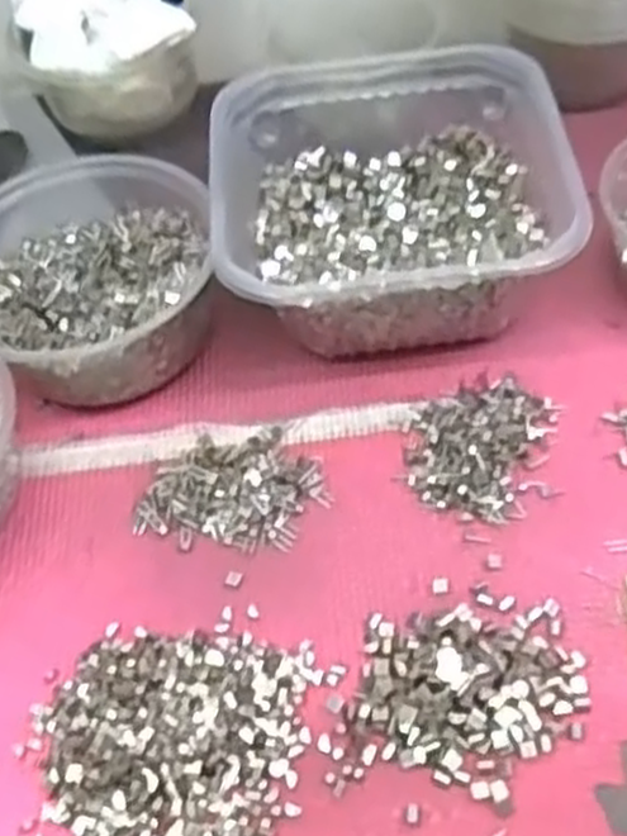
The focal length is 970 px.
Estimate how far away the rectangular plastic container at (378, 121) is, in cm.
50.8
